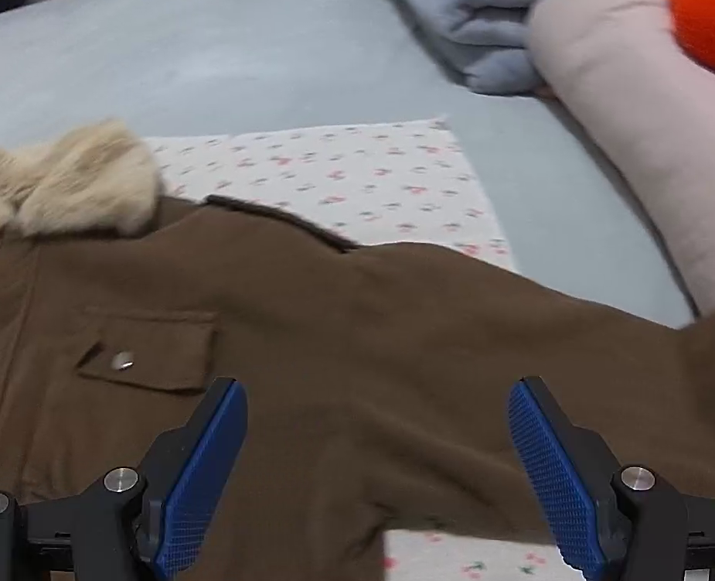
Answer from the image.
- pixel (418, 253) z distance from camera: 14 in.
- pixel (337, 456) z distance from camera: 10 in.
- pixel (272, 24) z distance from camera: 31 in.
